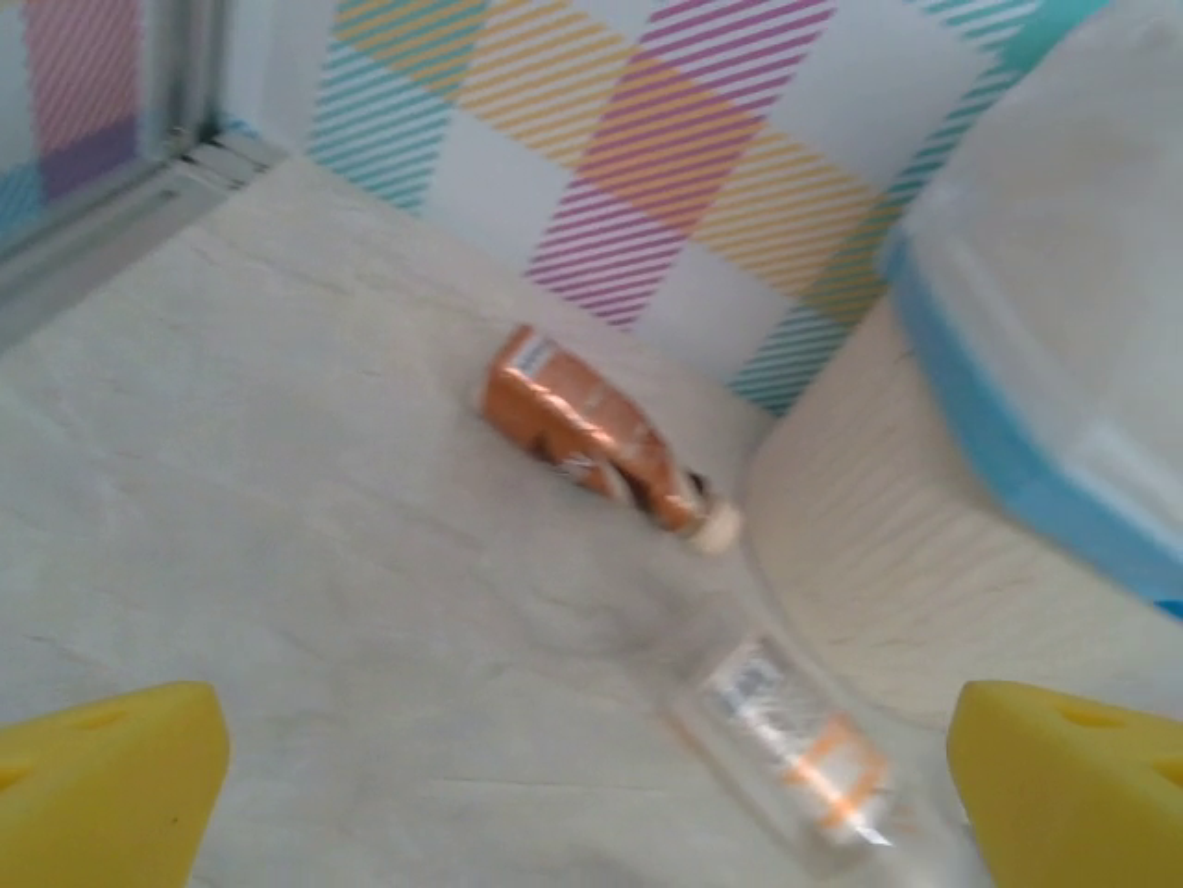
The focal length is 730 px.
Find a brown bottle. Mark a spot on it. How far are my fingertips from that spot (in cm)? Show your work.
Where the fingertips would meet: at (587, 721), depth: about 9.3 cm
Brown bottle: at (588, 441), depth: about 36.8 cm
Forward = object depth - fingertip depth = 36.8 - 9.3 = 27.5 cm
Right of the fingertips: about 0.3 cm
Down from the fingertips: about -3.8 cm
Straight-line distance = sqrt(forward^2 + right^2 + down^2) = sqrt(27.5^2 + 0.3^2 + (-3.8)^2) = 27.8 cm
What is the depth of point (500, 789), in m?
0.290
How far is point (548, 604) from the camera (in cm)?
35.4
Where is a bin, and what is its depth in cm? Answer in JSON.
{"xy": [1036, 370], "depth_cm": 28.3}
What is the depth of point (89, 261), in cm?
37.5
